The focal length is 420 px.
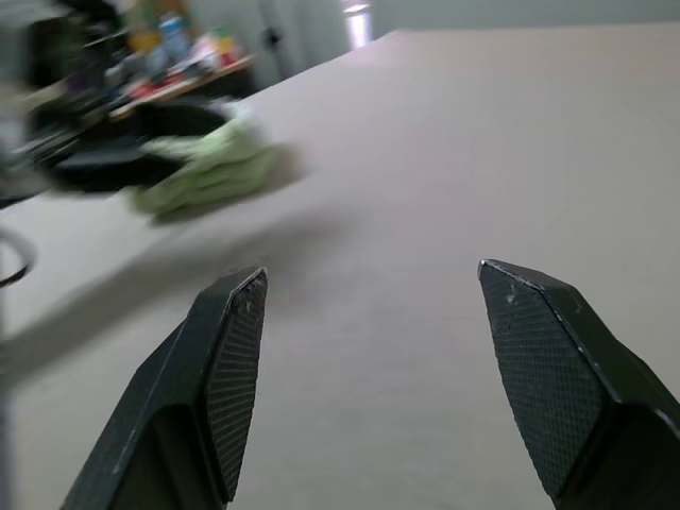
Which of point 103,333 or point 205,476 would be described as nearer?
point 205,476

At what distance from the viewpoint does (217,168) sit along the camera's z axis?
0.392 meters

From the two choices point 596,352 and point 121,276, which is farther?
point 121,276

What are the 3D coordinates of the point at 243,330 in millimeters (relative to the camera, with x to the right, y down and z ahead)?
(-19, 14, 81)

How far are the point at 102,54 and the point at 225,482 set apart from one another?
0.294 metres

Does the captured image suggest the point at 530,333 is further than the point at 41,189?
No

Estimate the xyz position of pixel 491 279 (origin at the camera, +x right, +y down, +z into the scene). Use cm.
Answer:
(3.6, 0.5, 9.9)

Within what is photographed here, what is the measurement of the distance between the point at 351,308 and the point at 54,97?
214mm

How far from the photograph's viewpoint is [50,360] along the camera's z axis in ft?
0.926

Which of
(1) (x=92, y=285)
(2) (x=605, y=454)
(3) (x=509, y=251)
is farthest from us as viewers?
(1) (x=92, y=285)

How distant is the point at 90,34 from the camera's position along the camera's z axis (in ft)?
0.851

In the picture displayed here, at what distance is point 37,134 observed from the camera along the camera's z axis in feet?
0.789

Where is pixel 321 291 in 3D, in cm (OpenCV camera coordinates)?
(-1.2, 2.1, 26.6)

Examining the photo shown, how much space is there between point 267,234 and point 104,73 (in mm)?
157

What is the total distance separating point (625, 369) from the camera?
0.061 metres

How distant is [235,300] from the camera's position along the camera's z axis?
78 millimetres

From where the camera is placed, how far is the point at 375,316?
0.235 metres

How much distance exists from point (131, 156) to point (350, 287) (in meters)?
0.153

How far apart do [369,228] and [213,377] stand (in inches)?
9.91

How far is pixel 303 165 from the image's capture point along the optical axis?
1.447ft

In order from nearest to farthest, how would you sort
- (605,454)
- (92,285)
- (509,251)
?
1. (605,454)
2. (509,251)
3. (92,285)

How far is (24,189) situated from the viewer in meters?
0.256

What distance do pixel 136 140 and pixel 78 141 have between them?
33 millimetres
